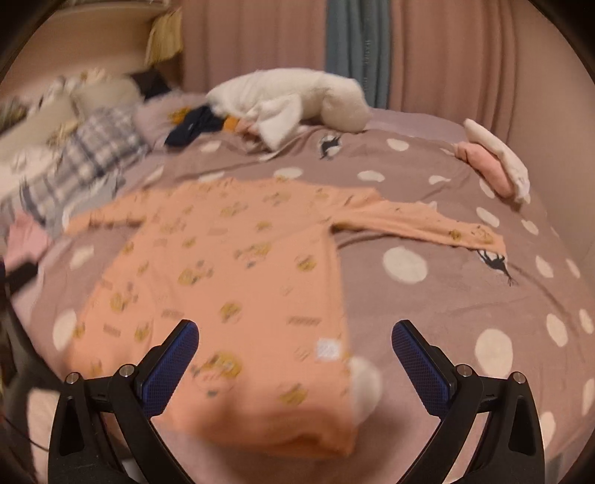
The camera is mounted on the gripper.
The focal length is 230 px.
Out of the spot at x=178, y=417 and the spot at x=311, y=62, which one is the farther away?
It would be the spot at x=311, y=62.
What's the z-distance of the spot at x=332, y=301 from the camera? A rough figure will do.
Depth: 24 centimetres.
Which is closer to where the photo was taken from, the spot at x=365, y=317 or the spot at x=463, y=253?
The spot at x=365, y=317 is the nearer one.
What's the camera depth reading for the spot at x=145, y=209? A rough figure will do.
Looks like 40 centimetres.
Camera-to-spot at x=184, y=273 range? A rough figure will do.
Approximately 27 centimetres.
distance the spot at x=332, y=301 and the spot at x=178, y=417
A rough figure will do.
Best guess: 20 centimetres.
